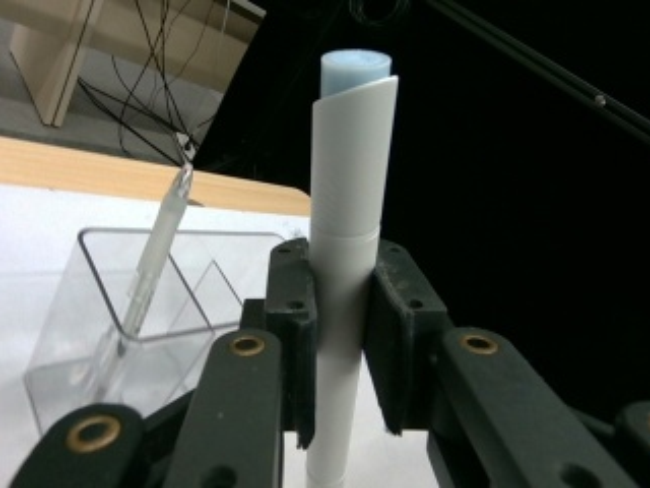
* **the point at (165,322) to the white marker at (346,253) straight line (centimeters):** 15.6
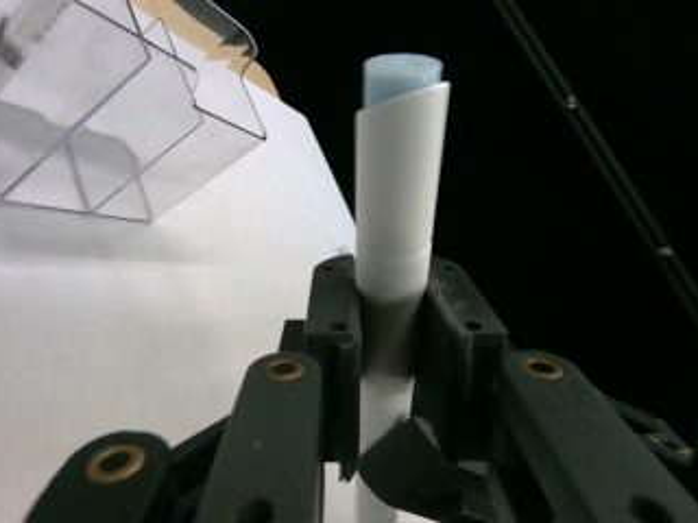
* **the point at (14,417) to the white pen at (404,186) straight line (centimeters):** 16.1
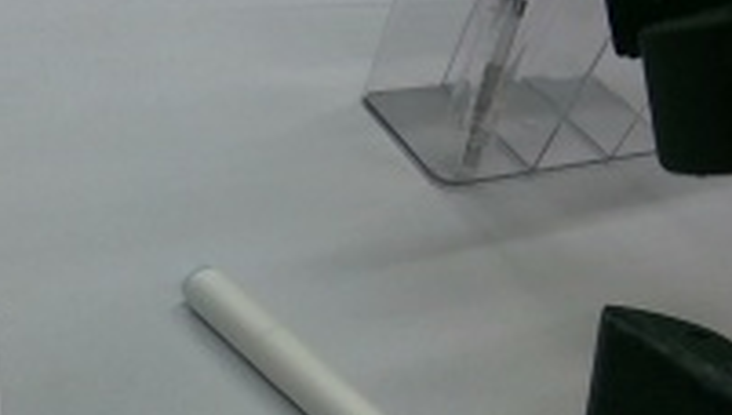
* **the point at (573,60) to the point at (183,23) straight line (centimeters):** 15.3
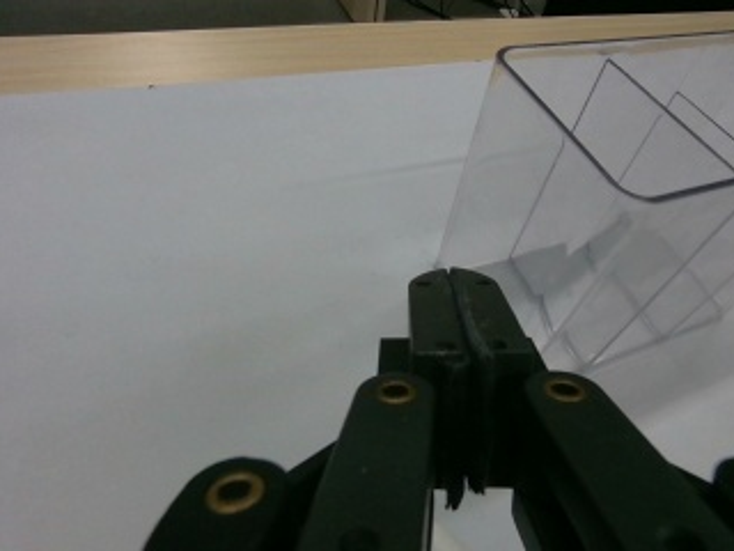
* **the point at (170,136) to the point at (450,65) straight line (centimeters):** 18.3
